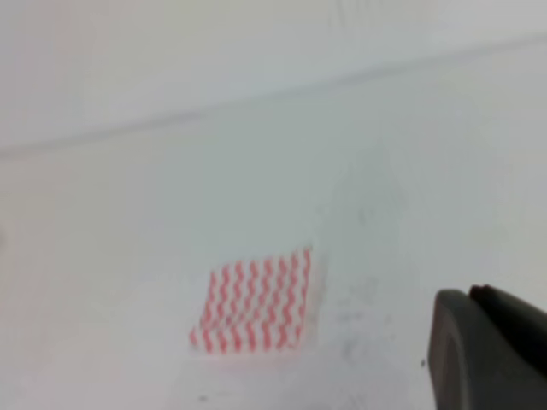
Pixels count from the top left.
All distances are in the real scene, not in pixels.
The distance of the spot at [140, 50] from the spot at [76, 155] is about 0.222 m.
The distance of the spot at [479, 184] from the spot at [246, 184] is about 0.269 m.
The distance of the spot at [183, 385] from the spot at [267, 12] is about 0.511 m.
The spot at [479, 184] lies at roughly 0.508 m from the camera.
